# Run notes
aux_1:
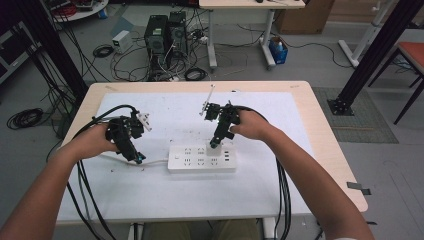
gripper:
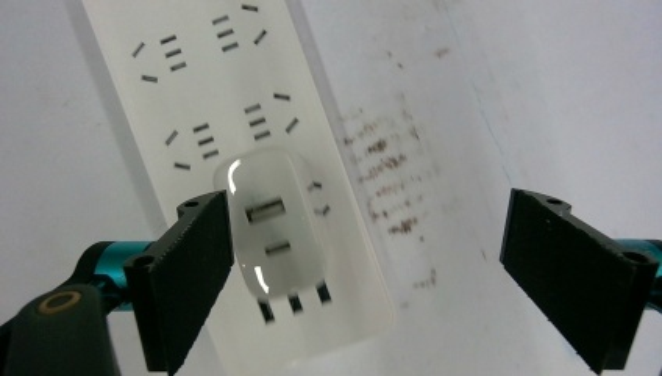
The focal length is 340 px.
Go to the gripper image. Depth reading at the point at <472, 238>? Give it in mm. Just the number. 184
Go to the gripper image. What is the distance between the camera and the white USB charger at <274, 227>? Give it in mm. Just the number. 155
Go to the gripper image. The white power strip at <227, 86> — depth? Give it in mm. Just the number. 153
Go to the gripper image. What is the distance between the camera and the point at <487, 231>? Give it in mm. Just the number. 184
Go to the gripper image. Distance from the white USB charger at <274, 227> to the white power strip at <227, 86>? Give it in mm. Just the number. 67
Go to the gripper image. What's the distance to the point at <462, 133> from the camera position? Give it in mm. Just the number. 182
